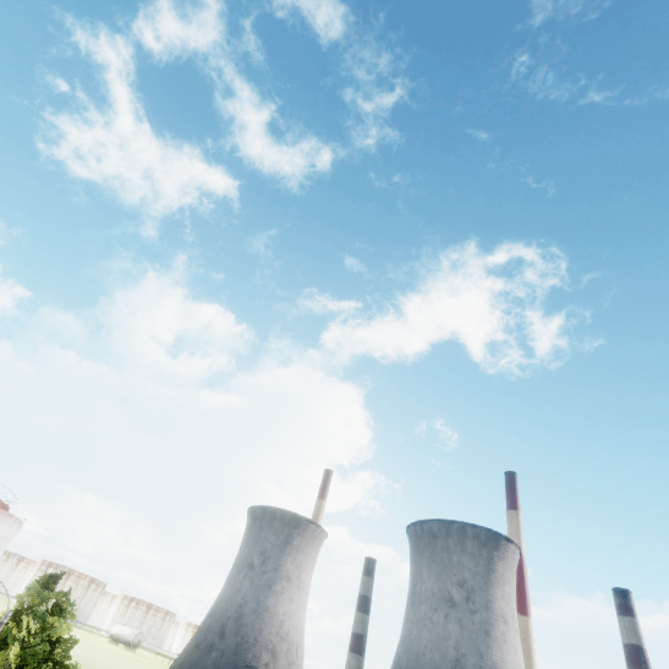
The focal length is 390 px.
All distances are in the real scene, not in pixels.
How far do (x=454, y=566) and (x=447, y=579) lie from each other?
2.74 meters

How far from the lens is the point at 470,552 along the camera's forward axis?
82.2 m

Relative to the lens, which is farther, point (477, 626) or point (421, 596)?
point (421, 596)

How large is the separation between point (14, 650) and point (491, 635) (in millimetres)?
79169

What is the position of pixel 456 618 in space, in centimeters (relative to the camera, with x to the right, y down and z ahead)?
(2234, 5259, 7492)

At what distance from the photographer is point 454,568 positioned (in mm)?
80918

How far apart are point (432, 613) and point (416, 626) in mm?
4154

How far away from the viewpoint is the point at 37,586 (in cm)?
2272

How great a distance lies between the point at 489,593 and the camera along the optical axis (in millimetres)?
78067

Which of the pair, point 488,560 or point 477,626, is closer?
point 477,626

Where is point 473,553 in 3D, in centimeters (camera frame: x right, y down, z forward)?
(2798, 4449, 8200)

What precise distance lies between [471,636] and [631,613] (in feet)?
93.7

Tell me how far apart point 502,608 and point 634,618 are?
848 inches

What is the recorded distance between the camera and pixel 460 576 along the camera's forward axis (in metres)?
79.7

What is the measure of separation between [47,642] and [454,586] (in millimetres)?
75667

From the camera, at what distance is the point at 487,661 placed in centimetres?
7023

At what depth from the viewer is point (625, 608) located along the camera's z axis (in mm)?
73816

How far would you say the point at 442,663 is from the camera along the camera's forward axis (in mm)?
70207

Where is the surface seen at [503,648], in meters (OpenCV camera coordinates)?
(29.80, 56.09, 72.65)

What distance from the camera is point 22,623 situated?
2250 centimetres
